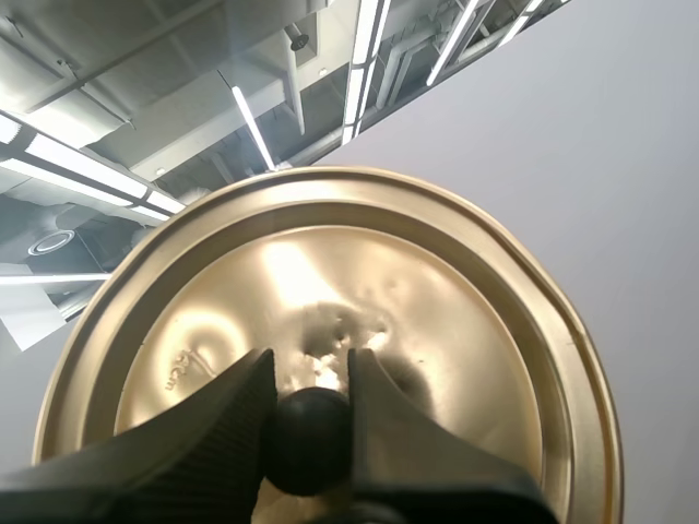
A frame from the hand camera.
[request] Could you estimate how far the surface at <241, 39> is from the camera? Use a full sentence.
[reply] Along the camera's viewing axis, the surface at <241, 39> is 80.1in out.
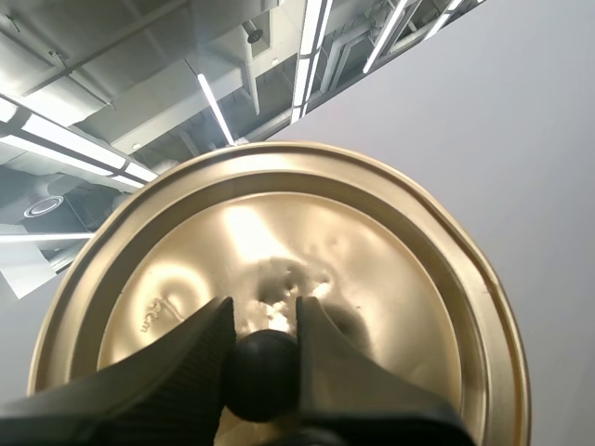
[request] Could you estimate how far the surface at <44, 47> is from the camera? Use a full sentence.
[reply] Along the camera's viewing axis, the surface at <44, 47> is 63.5in out.
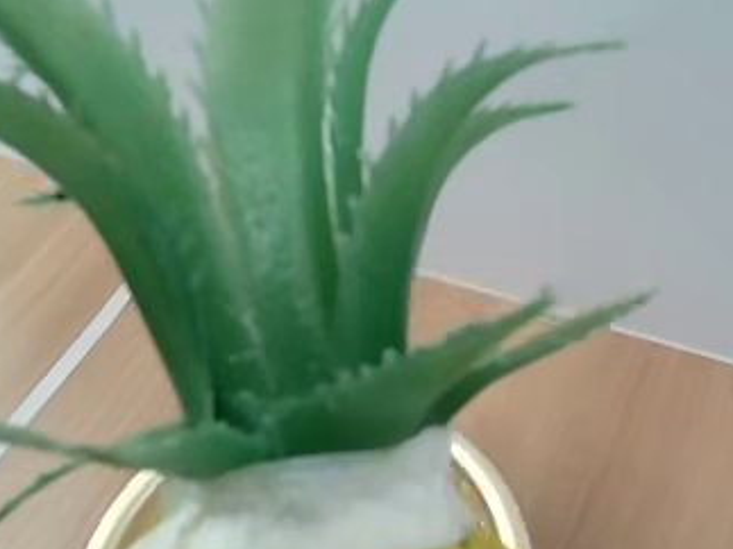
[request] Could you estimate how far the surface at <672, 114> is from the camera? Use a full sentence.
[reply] Along the camera's viewing axis, the surface at <672, 114> is 13.2in out.
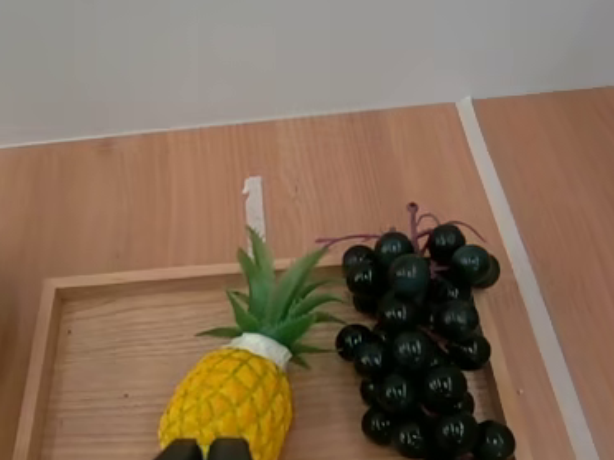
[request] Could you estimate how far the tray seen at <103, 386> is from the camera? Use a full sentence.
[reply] Along the camera's viewing axis, the tray seen at <103, 386> is 14.0in out.
